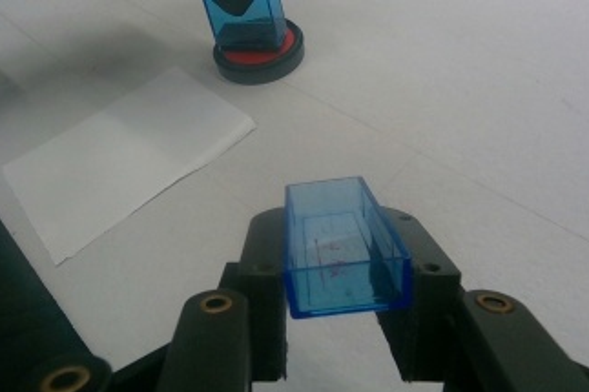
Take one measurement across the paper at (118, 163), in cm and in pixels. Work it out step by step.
True span: about 14.6 cm
Opposite edges: (28, 216), (223, 102)
Span in the image = sqrt((223 - 28)^2 + (216 - 102)^2) = 226 px
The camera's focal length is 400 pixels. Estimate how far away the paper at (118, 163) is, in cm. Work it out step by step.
Distance from the camera = focal length * true span / span in the image = 400 * 14.6 / 226 = 25.8 cm
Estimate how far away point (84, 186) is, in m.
0.255
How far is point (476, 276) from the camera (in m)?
0.186
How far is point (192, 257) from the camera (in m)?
0.214
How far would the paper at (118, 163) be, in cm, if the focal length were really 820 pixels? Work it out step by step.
Distance from the camera = focal length * true span / span in the image = 820 * 14.6 / 226 = 53.0 cm
